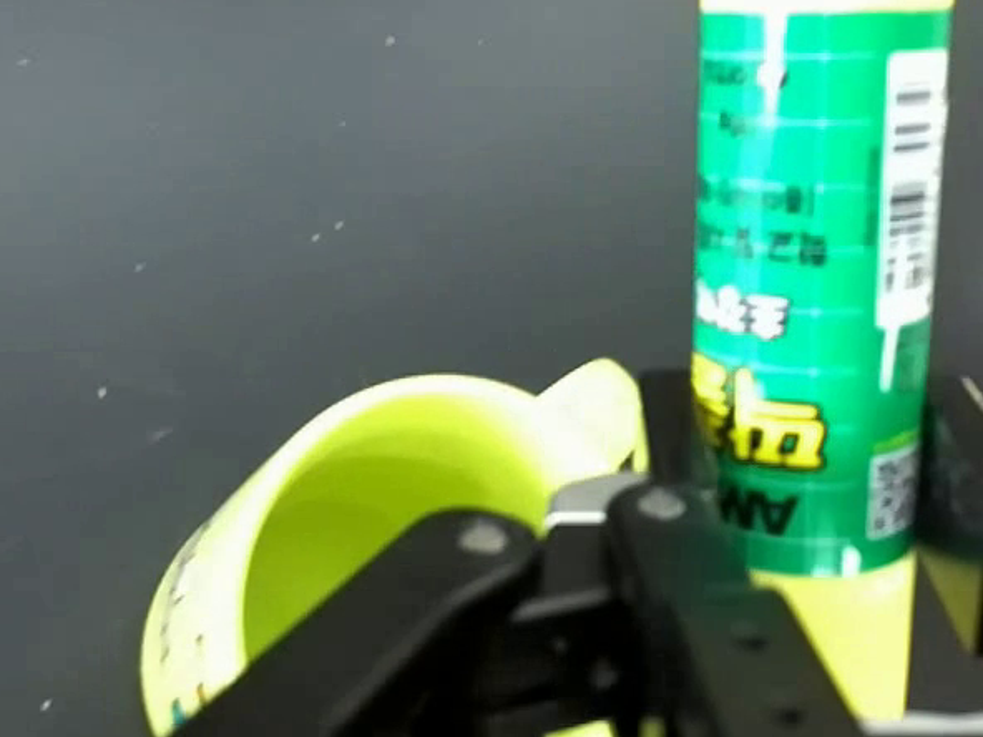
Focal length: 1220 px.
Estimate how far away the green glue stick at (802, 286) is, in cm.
15.8
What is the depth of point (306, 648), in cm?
10.3
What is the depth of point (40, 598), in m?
0.272
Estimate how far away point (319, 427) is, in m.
0.208
